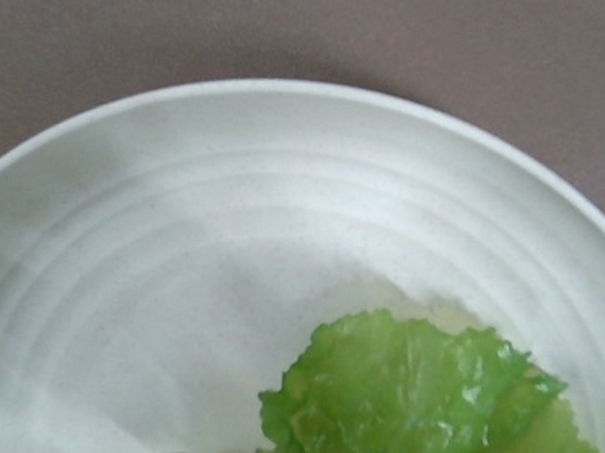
The leaf at [437, 404] appears at a camera distance of 15.0 cm.
The plate at [110, 269] appears at a camera distance of 17.0 cm.
The surface at [307, 401] appears at a camera distance of 15.0 cm.
The surface at [281, 95] appears at a camera distance of 13.4 cm.
The surface at [499, 93] appears at a camera distance of 16.2 cm.
